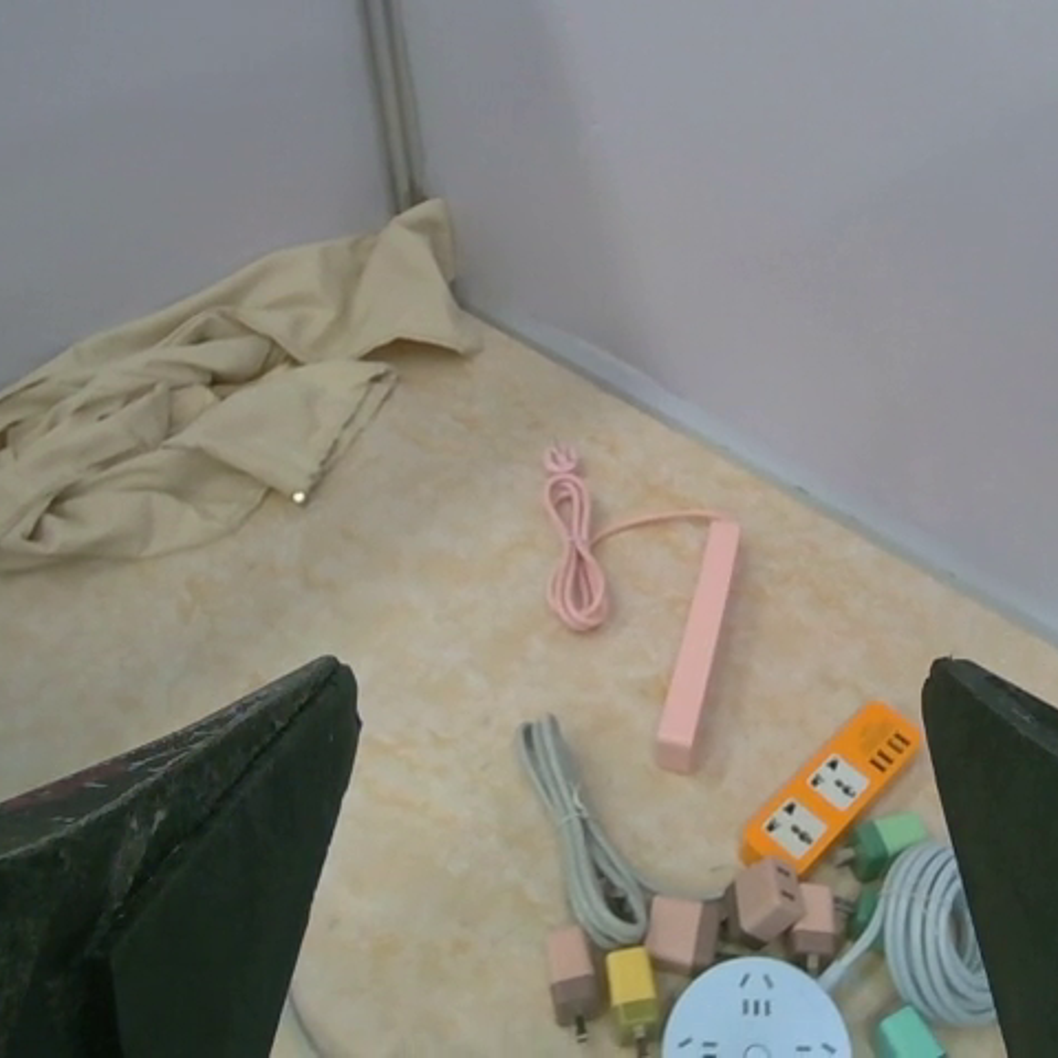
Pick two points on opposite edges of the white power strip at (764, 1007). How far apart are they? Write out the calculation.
True size ≈ 9.2 cm
Edge pixels: (675, 1007), (834, 1007)
Size in pixels = 834 - 675 = 159 px
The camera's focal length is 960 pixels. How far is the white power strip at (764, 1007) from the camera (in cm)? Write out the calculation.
Distance = focal length * true size / size in pixels = 960 * 9.2 / 159 = 55.5 cm
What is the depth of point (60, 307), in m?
0.838
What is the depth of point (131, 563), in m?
0.807
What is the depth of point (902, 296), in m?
0.758
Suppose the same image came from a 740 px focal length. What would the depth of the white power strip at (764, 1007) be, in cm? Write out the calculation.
Distance = focal length * true size / size in pixels = 740 * 9.2 / 159 = 42.8 cm
